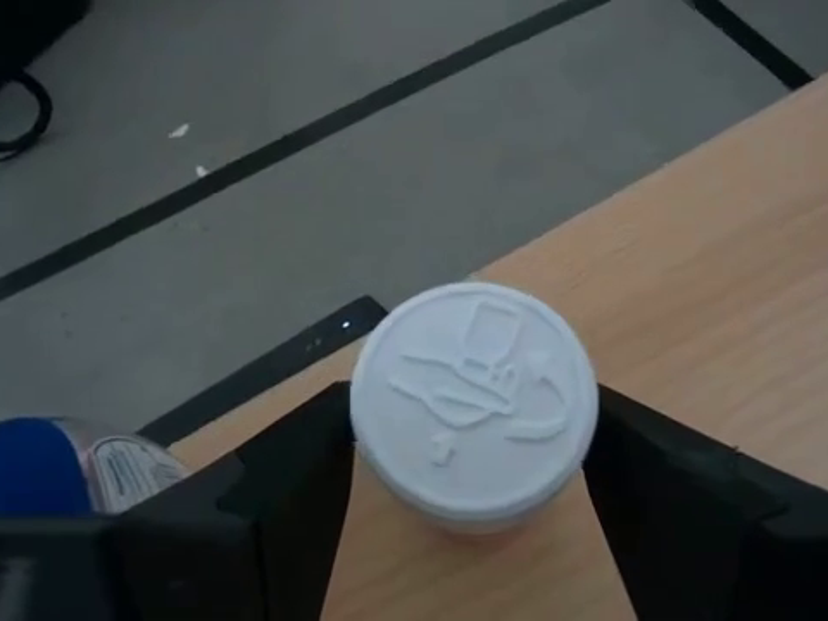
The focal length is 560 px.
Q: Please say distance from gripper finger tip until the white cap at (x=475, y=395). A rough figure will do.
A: From the fingertips, the distance to the white cap at (x=475, y=395) comes to 0.02 metres.
